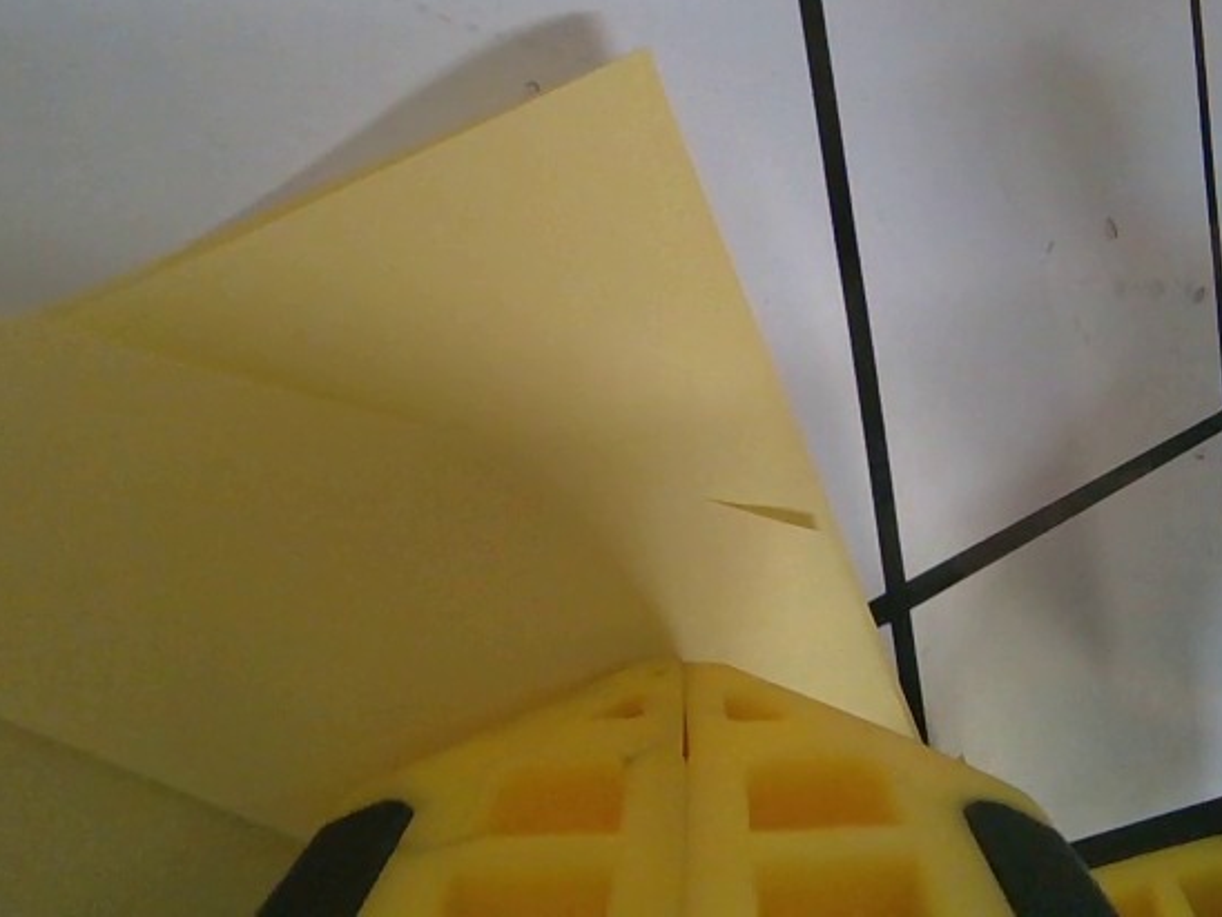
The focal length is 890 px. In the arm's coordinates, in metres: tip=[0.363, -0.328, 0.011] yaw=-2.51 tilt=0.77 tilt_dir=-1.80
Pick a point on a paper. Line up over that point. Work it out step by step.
Paper: pixel (522, 304)
Where the gripper would land: (662, 702)
Offset right in the image ~ -0.018 m
Offset up in the image ~ 0.042 m
Image right, in the arm's axes = (cos(yaw), sin(yaw)) = (cos(-2.51), sin(-2.51)) = (-0.807, -0.590)
Image up, in the arm's axes = (-sin(yaw), cos(yaw)) = (0.590, -0.807)
Move = offset right * image right + offset up * image up = -0.018 * (-0.807, -0.590) + 0.042 * (0.590, -0.807) = (0.039, -0.023) m
Target = tip + move = (0.363, -0.328) + (0.039, -0.023) = (0.402, -0.351) m
Length of the move = sqrt(0.039**2 + (-0.023)**2) = 0.045 m
Lined up already (within 0.02 m)? 0.045 >= 0.02, so no
